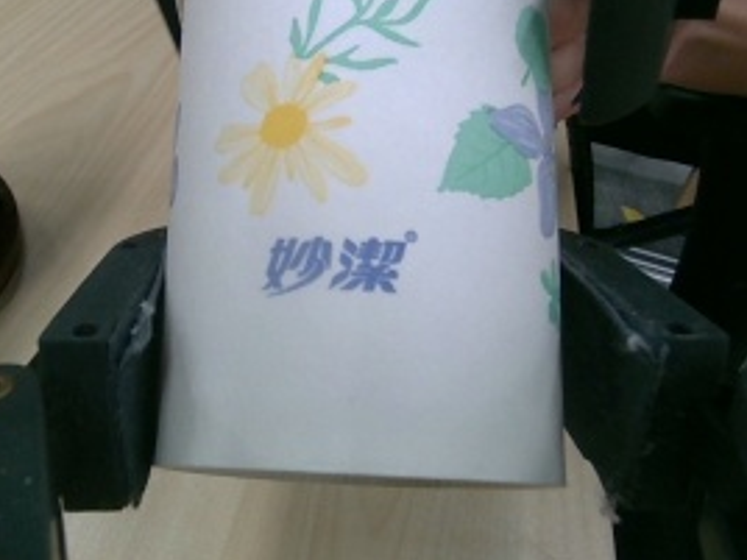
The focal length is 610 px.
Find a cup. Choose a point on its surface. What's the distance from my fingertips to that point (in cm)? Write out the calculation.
Where the fingertips would meet: at (347, 271), depth ≈ 11.4 cm
Cup: at (363, 280), depth ≈ 5.8 cm
Ahead = object depth − fingertip depth = 5.8 − 11.4 = -5.6 cm
Right of the fingertips ≈ -0.3 cm
Down from the fingertips ≈ -0.3 cm
Total distance = √(ahead² + right² + down²) = √((-5.6)² + (-0.3)² + (-0.3)²) = 5.6 cm
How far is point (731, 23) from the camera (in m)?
0.253
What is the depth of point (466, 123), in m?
0.064
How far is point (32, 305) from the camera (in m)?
0.206
